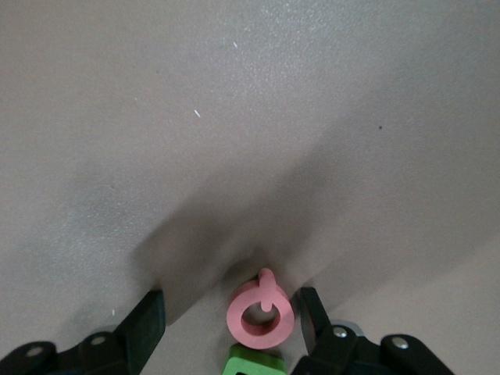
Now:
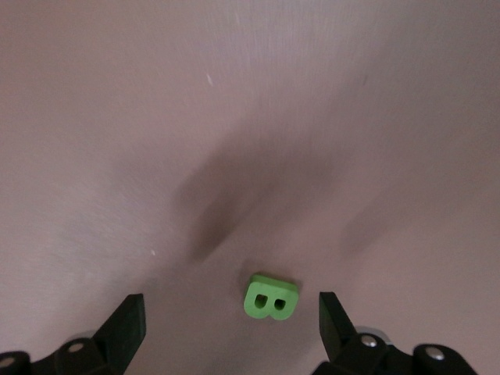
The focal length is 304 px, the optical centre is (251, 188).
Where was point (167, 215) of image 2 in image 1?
[133, 267]
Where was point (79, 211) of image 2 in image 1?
[23, 256]
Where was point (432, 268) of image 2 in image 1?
[447, 349]
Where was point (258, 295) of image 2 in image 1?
[238, 373]
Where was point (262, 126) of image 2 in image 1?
[255, 170]
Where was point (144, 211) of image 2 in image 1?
[104, 261]
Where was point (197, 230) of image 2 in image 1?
[168, 288]
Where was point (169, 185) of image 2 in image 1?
[138, 232]
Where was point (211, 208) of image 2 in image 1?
[187, 263]
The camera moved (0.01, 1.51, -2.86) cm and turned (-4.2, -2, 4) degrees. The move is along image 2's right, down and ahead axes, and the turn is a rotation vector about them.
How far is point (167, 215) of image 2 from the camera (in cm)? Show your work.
In image 1: (133, 267)
Lens distortion: small
Corrected for the turn = (133, 267) rotated by (4.2, 2, -4) degrees = (152, 250)
Disparity in y = 250 − 215 = 35 px
Pixels from centre = 250 − 188 = 62 px
Depth = (focal length × move down − pixels from centre × move ahead) ÷ disparity = (304 × 1.51 − 62 × (-2.86)) ÷ 35 = (459.04 − (-177.32)) ÷ 35 = 636.36 ÷ 35 = 18.2 cm
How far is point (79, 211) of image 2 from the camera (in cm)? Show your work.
In image 1: (23, 256)
Lens distortion: small
Corrected for the turn = (23, 256) rotated by (4.2, 2, -4) degrees = (47, 246)
Disparity in y = 246 − 211 = 35 px
Pixels from centre = 246 − 188 = 58 px
Depth = (focal length × move down − pixels from centre × move ahead) ÷ disparity = (304 × 1.51 − 58 × (-2.86)) ÷ 35 = (459.04 − (-165.88)) ÷ 35 = 624.92 ÷ 35 = 17.9 cm
